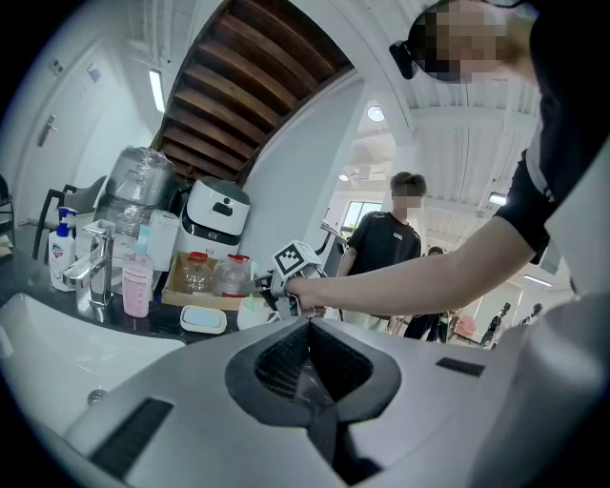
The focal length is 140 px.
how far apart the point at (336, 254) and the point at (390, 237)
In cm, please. Around 61.8 centimetres.
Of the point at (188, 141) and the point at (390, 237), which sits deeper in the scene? I'd go with the point at (188, 141).
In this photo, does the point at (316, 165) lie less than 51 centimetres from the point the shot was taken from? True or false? false
